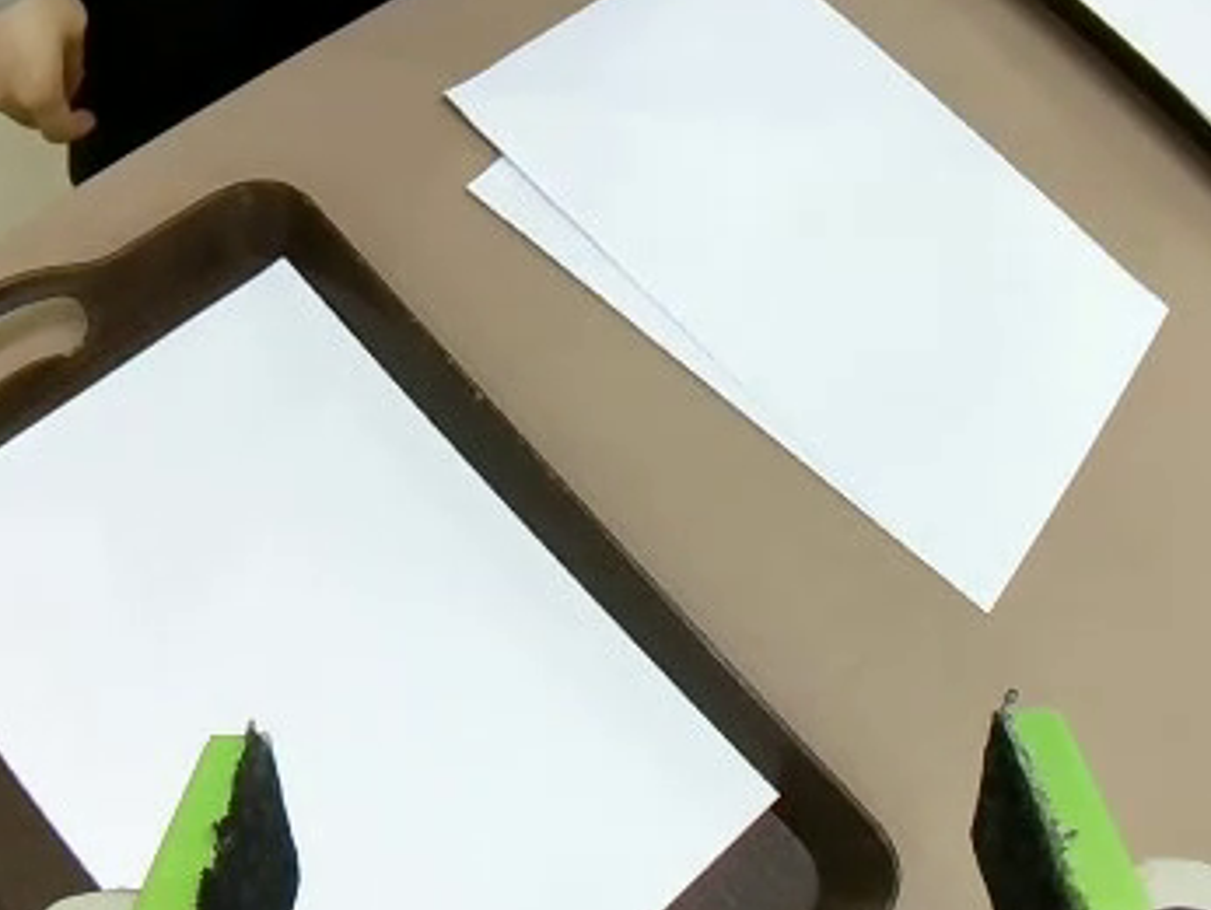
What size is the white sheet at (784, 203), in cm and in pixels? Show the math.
Physical size ≈ 32.8 cm
Endpoints: (574, 15), (1076, 466)
Size in the image = √((1076 - 574)² + (466 - 15)²) = 675 px
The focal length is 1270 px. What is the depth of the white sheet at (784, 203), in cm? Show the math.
Distance = focal length · physical size / size in the image = 1270 · 32.8 / 675 = 61.7 cm
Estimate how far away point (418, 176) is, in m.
0.557
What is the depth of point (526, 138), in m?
0.578
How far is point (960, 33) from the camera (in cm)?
66.7
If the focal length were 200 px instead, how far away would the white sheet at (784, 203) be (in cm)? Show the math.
Distance = focal length · physical size / size in the image = 200 · 32.8 / 675 = 9.7 cm
